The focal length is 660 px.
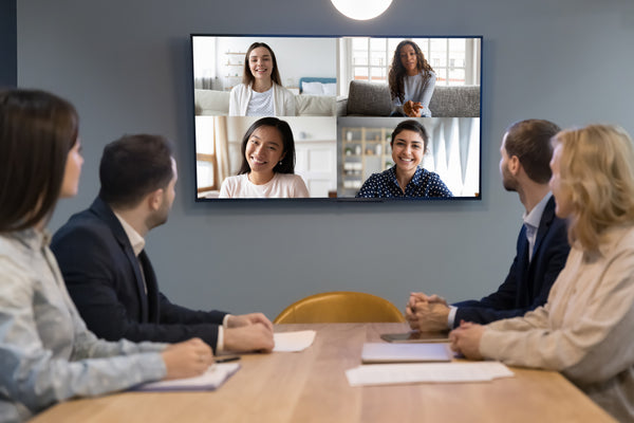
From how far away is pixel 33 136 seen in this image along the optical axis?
153 cm

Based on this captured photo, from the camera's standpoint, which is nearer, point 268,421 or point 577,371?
point 268,421

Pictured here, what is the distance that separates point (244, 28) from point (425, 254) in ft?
6.13

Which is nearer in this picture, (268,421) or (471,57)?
(268,421)

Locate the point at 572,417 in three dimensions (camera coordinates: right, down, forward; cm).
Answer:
(54, 44, 141)

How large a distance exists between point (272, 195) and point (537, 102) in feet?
5.94

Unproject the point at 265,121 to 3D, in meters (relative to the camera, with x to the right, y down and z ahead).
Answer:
(-0.32, -0.57, 4.17)

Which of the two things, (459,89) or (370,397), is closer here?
(370,397)

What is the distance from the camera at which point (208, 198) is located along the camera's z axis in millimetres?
4211

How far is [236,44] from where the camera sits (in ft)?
13.7

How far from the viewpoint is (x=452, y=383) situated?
1663mm

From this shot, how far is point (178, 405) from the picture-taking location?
150 cm

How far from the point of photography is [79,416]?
1.42 m

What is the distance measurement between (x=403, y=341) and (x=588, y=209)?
75 centimetres

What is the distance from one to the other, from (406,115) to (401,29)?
1.88ft

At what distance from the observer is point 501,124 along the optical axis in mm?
4277

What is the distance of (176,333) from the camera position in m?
2.05

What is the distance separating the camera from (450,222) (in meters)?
4.32

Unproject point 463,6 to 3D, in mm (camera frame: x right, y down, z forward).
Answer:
(937, -1309, 4246)

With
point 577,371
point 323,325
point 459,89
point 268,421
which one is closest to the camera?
point 268,421

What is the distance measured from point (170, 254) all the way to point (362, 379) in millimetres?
2811

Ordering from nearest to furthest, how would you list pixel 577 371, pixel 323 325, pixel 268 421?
pixel 268 421 → pixel 577 371 → pixel 323 325

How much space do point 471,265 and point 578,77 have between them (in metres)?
1.40
